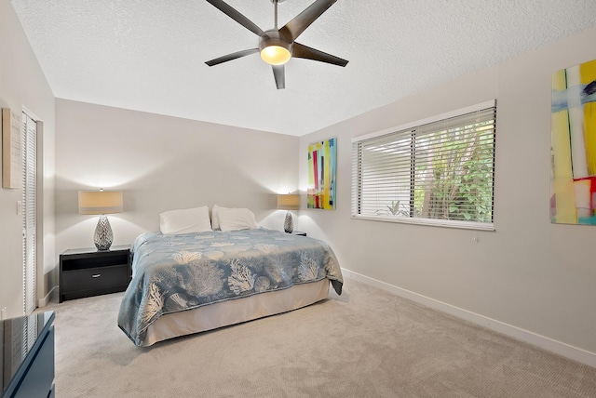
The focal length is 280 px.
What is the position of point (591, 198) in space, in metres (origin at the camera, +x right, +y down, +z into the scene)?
(2.12, 0.00, 1.98)

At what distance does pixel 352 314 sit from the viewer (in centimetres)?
281

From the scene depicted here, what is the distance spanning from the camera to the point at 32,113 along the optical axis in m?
2.60

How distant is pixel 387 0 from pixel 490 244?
2239 millimetres

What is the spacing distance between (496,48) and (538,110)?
0.62 m

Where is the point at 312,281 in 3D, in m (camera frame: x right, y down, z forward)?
(0.16, 0.90, 3.00)

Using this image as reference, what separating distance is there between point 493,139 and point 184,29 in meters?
2.86

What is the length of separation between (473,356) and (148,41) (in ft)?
11.9

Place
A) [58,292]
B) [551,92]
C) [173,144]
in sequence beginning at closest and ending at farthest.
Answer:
[551,92]
[58,292]
[173,144]

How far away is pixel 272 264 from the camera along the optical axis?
2736 millimetres

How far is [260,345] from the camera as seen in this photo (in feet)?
7.29

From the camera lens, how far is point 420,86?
10.00 ft

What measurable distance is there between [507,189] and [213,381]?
2.81 metres

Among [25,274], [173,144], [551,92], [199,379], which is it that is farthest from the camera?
[173,144]

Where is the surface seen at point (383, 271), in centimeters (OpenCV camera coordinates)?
(111, 96, 360)

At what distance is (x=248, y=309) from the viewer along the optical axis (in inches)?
104

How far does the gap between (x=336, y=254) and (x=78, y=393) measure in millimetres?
3372

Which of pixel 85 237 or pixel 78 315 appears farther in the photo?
pixel 85 237

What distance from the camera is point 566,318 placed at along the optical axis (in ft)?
6.91

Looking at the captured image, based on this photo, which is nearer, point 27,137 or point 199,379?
point 199,379

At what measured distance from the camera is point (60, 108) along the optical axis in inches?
137

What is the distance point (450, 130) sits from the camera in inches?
115

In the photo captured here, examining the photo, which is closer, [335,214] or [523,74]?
[523,74]
